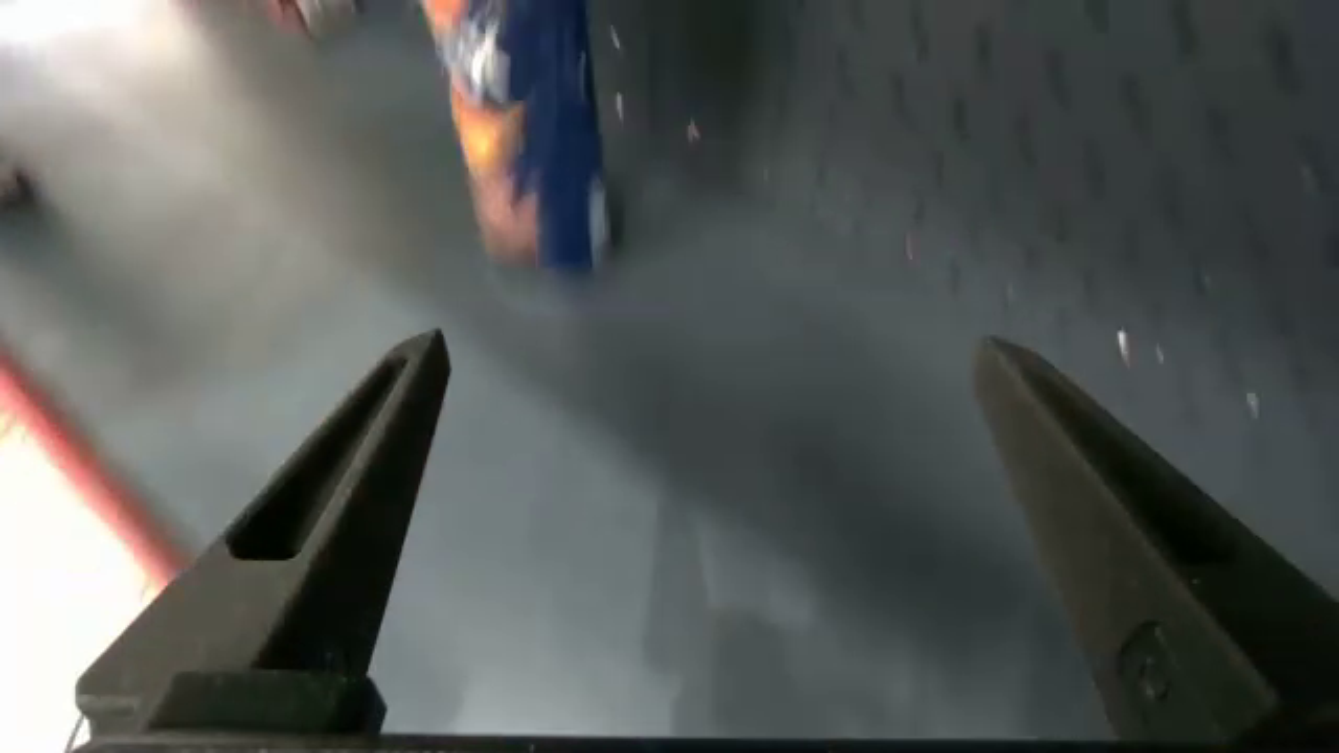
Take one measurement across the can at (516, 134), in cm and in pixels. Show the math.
Actual span ≈ 5.8 cm
Opposite edges: (459, 141), (597, 126)
Span in the image = √((597 − 459)² + (141 − 126)²) = 139 px
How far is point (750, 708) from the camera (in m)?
0.238
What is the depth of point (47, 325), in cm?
34.0
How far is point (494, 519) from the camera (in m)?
0.280
